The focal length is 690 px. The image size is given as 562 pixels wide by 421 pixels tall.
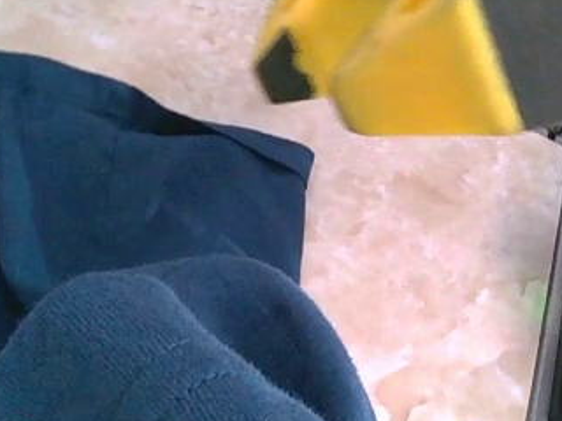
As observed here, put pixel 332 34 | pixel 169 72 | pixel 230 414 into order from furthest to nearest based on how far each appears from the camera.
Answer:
pixel 169 72 → pixel 332 34 → pixel 230 414

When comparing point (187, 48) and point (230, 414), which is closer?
point (230, 414)

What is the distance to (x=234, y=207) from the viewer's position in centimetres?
42.4

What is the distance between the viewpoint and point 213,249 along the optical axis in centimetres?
39.4

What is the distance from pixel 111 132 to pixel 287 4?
0.249m

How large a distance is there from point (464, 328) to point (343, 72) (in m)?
0.310

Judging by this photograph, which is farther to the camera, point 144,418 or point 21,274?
point 21,274

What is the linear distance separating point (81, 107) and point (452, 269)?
268mm

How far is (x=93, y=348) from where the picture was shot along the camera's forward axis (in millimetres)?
101

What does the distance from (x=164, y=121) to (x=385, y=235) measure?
0.166m

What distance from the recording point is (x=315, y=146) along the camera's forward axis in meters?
0.520

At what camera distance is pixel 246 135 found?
46.3 cm

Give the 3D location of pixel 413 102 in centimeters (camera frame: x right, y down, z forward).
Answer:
(2.9, -2.4, 15.2)

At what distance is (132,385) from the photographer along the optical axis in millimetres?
96

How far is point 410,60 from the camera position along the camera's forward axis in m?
0.146

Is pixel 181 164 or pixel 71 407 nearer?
pixel 71 407

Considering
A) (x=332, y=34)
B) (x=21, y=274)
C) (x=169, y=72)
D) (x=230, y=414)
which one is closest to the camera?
(x=230, y=414)

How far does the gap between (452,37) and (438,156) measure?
0.428 m

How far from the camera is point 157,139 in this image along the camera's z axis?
44.3 centimetres

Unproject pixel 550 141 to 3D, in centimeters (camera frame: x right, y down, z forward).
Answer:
(24.8, -6.4, 62.9)

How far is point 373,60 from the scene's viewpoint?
149 mm

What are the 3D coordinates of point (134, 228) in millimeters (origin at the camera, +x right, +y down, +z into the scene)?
(-82, 10, 391)

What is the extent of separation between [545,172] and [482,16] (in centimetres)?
48.8
